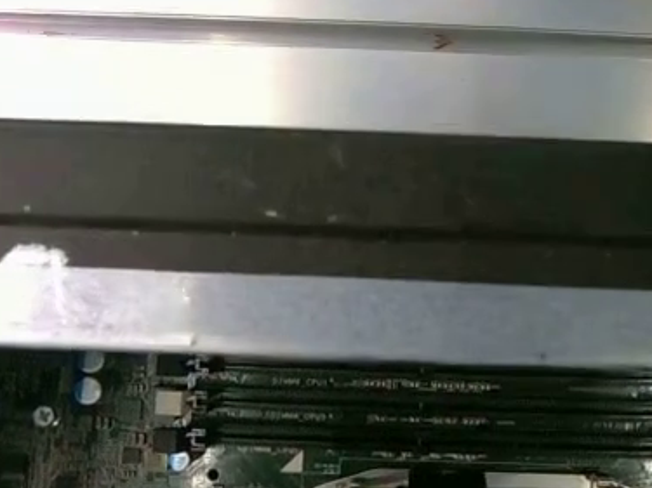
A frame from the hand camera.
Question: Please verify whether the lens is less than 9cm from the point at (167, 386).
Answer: no

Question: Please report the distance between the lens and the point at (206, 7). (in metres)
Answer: 0.240m

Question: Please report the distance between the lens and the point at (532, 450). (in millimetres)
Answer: 194mm

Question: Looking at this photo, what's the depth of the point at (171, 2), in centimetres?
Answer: 24.1cm

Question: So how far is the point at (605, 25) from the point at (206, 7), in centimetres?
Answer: 13.7cm

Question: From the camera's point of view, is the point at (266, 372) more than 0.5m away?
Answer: no

